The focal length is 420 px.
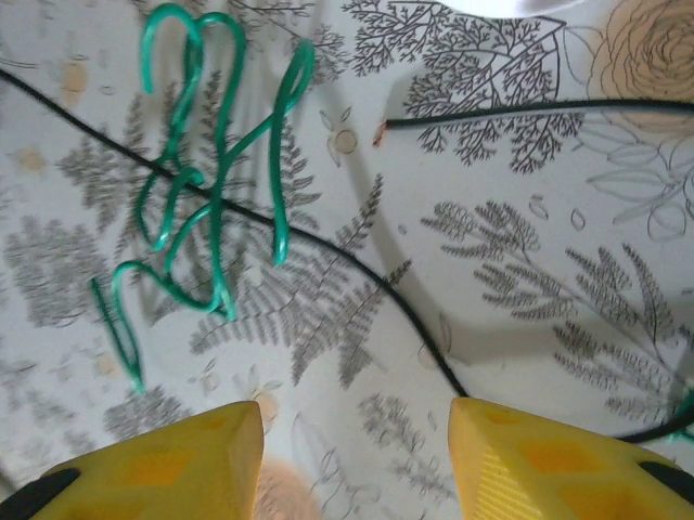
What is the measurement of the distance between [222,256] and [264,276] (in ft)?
0.061

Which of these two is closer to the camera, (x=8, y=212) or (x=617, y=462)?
(x=617, y=462)

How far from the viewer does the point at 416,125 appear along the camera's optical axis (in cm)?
12.7

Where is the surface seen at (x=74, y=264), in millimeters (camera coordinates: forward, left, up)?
(185, 122, -2)

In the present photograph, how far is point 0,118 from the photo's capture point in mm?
192

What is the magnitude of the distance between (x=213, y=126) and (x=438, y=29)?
8.3cm

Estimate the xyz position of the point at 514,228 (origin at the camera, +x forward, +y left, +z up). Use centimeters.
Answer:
(12.1, -4.7, 0.9)

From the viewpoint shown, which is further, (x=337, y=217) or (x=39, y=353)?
(x=39, y=353)

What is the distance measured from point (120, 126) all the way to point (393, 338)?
13.5 cm

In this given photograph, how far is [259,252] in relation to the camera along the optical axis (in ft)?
0.495

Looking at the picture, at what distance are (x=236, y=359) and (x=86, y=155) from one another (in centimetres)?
10.7

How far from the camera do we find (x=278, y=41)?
0.140 meters

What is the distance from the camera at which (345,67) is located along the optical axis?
0.133m

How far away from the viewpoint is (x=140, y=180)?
0.167 metres

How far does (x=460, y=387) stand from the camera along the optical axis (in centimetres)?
13.1

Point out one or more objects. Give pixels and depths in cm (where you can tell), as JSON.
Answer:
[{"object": "patterned cloth", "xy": [519, 272], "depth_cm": 12.1}, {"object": "black cable", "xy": [324, 243]}]

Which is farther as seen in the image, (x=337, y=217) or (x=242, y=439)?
(x=337, y=217)

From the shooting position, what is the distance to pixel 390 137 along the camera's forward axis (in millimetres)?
130
